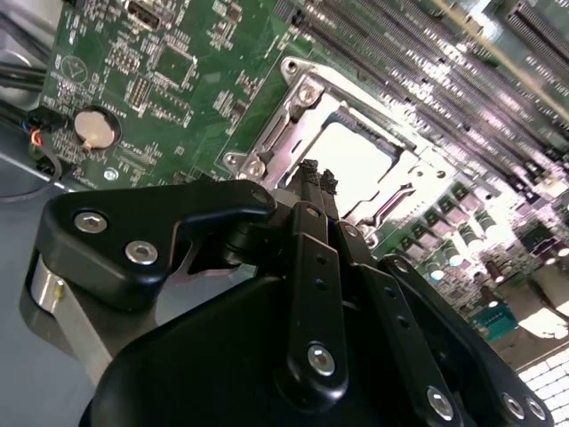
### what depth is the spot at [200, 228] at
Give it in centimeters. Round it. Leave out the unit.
9

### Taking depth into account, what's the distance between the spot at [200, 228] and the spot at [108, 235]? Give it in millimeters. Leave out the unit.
26

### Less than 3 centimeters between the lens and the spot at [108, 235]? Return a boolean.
false

